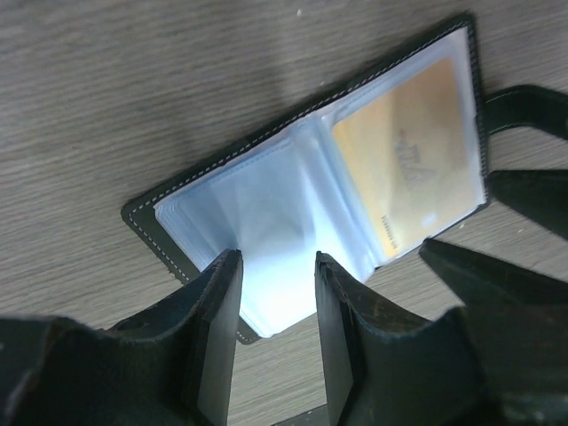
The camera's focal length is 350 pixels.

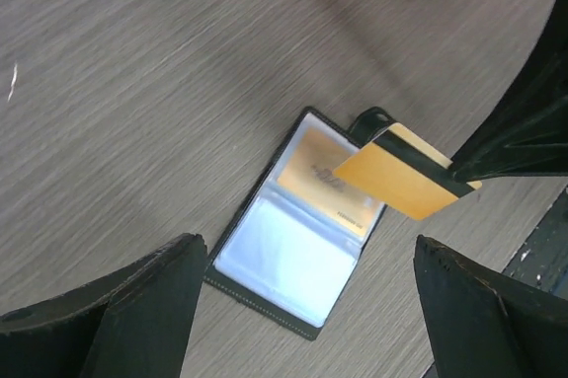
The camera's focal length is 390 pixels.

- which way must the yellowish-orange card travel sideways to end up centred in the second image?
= left
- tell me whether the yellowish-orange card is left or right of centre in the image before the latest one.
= right
